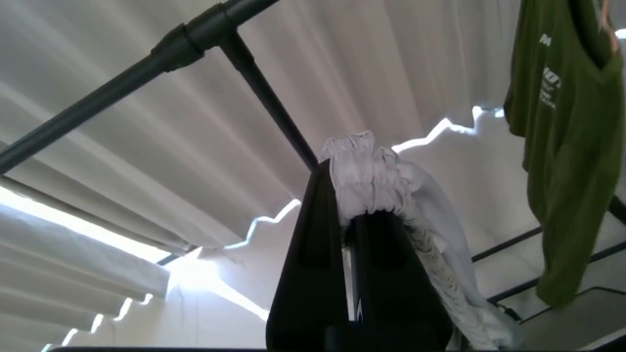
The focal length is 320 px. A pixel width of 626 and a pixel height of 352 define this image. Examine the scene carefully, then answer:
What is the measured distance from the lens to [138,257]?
5.153 ft

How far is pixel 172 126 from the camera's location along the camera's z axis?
43.79 inches

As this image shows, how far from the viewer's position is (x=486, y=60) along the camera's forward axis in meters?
1.222

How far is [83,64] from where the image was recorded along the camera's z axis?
0.889 metres

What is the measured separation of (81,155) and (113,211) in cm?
30.9

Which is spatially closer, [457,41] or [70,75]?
[70,75]

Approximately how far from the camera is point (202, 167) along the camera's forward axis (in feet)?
4.201

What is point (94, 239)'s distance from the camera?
1.399 m

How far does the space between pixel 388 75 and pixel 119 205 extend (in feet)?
3.959

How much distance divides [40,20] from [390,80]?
109.1cm

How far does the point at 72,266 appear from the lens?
53.15 inches

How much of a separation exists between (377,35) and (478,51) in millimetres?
434

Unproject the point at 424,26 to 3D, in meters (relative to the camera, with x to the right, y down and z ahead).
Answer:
(0.400, -0.532, 1.103)

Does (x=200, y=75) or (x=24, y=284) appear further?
(x=24, y=284)

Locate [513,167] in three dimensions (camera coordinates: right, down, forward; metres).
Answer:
(0.805, -0.040, 1.243)

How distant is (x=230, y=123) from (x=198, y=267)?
0.897 meters

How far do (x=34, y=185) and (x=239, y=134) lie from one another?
74.0cm

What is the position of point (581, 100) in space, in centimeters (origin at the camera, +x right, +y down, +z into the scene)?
(39.7, -11.4, 45.6)

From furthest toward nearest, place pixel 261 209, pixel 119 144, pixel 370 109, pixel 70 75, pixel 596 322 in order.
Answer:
pixel 261 209
pixel 370 109
pixel 119 144
pixel 70 75
pixel 596 322

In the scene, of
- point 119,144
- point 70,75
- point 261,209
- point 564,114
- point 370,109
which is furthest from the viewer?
point 261,209

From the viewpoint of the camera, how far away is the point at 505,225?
3.739 feet

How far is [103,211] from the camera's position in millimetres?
1282

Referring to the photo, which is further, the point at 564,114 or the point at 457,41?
the point at 457,41
